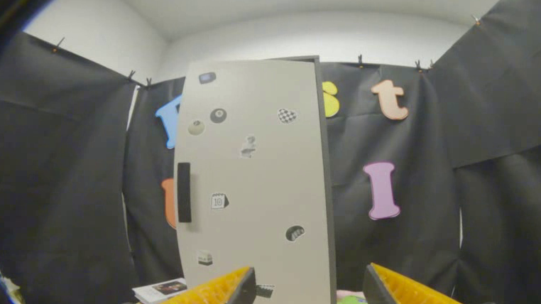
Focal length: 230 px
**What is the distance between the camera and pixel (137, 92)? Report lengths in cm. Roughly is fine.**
132 cm

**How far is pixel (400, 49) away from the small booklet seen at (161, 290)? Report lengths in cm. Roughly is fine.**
213 cm

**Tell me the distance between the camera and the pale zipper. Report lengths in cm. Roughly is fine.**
The camera can't see the pale zipper from here.

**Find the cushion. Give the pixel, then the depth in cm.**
The camera can't see the cushion from here.

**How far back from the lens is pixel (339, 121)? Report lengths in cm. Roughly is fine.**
114 cm

